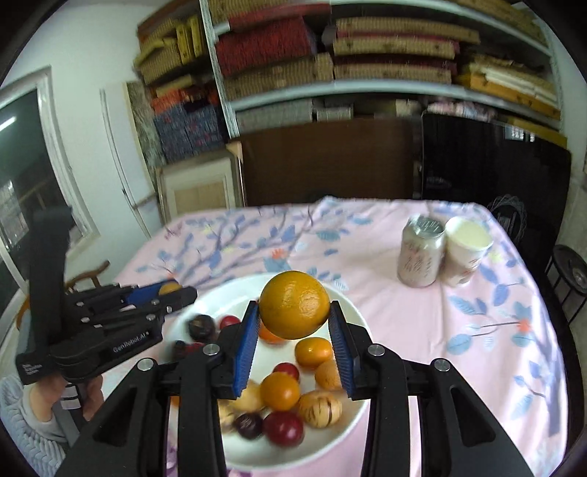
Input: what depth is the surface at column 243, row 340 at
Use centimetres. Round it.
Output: It's roughly 9 centimetres from the lens.
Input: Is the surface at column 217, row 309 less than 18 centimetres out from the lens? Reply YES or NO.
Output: NO
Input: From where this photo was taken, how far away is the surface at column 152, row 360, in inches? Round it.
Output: About 3 inches.
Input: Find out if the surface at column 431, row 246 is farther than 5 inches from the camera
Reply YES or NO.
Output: YES
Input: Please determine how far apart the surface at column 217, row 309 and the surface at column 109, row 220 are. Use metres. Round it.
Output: Around 1.23 metres.
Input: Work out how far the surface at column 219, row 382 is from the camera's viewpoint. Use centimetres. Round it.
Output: It's 7 centimetres away.
